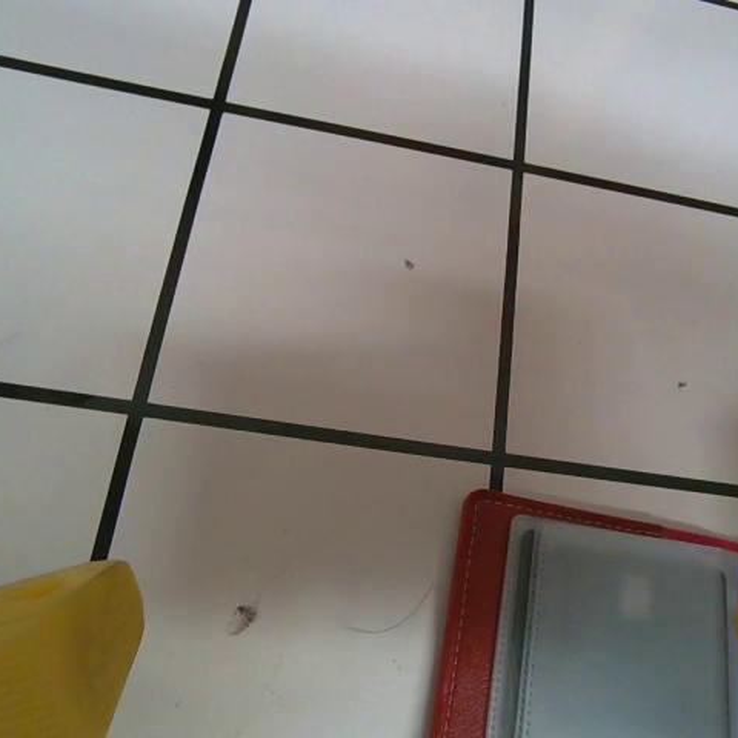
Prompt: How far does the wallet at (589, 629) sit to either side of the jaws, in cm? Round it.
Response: Approximately 4 centimetres right.

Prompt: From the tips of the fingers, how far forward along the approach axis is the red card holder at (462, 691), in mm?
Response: About 33 millimetres along the axis.

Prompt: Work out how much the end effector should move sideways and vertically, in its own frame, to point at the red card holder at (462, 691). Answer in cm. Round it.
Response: It's 1 centimetre right and 7 centimetres down.

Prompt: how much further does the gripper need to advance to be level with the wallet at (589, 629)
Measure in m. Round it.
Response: Something like 0.05 metres.

